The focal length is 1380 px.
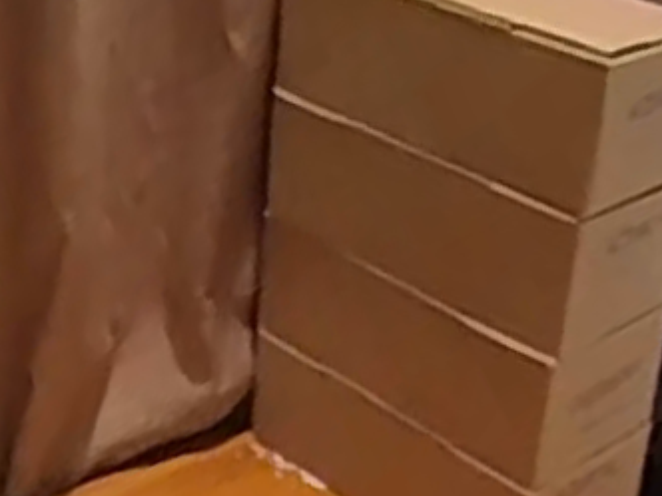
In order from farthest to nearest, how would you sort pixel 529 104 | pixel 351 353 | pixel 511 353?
pixel 351 353
pixel 511 353
pixel 529 104

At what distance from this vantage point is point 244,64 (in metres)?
0.91

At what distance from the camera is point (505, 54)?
764 millimetres

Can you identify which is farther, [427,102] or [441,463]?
[441,463]

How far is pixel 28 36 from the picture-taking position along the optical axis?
2.605ft

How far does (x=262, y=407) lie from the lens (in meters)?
1.05

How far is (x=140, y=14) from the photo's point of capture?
860 mm

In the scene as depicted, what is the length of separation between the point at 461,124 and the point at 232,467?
0.36 m

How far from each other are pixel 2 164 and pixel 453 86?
27.0 cm

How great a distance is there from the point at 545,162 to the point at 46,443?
1.410 ft

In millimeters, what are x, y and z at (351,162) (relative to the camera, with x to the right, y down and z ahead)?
(14, -56, 900)

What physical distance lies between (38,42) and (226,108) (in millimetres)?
161

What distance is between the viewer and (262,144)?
955 mm

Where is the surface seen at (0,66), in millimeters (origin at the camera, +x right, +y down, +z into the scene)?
(-188, -104, 797)

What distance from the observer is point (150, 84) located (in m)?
0.89

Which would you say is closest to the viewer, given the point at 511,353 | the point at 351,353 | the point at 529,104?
the point at 529,104

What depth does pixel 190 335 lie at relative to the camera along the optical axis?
100.8cm

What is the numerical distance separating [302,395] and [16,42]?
0.35 m

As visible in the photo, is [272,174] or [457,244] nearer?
[457,244]

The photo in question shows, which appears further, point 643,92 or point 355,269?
point 355,269

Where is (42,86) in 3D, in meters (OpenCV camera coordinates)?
(-0.168, -0.095, 0.814)

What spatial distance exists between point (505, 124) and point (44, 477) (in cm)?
44.3

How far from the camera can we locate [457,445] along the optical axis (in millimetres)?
907
